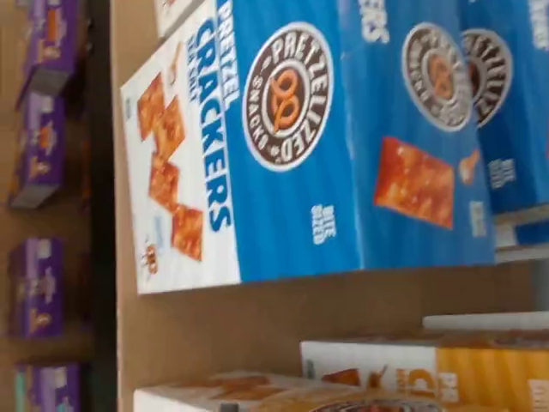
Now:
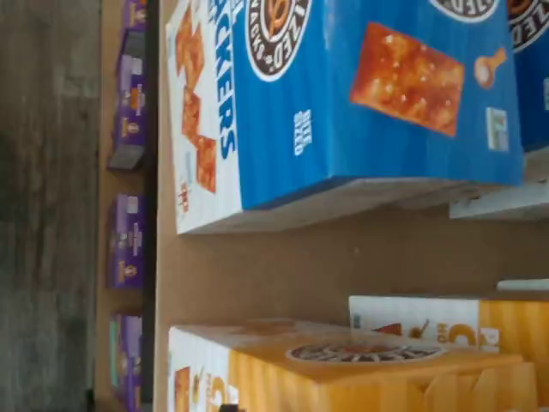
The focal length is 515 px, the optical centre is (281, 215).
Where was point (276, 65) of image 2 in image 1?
[284, 158]
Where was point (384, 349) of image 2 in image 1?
[392, 410]
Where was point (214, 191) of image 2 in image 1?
[199, 260]
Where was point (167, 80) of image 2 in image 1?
[124, 140]
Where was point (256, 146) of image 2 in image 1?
[260, 226]
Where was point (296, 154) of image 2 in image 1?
[316, 242]
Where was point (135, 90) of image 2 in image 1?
[46, 129]
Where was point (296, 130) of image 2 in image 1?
[314, 221]
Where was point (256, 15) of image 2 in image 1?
[257, 108]
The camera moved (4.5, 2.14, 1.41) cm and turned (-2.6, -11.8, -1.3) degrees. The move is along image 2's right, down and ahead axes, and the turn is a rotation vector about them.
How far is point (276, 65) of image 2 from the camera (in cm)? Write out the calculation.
Match in image 1: (284, 158)
Lens distortion: small
With the camera's turn undone = (284, 158) rotated by (2.6, 11.8, 1.3) degrees = (394, 134)
Disparity in x = 394 - 276 = 118 px
Pixels from centre = 394 - 281 = 113 px
Depth = (focal length · move right - pixels from centre · move ahead) / disparity = (515 · 4.5 - 113 · 1.41) / 118 = (2317.5 - 159.33) / 118 = 2158.17 / 118 = 18.3 cm
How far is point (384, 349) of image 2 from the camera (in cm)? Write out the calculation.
Match in image 1: (392, 410)
Lens distortion: small
With the camera's turn undone = (392, 410) rotated by (2.6, 11.8, 1.3) degrees = (502, 400)
Disparity in x = 502 - 384 = 118 px
Pixels from centre = 502 - 281 = 221 px
Depth = (focal length · move right - pixels from centre · move ahead) / disparity = (515 · 4.5 - 221 · 1.41) / 118 = (2317.5 - 311.61) / 118 = 2005.89 / 118 = 17.0 cm
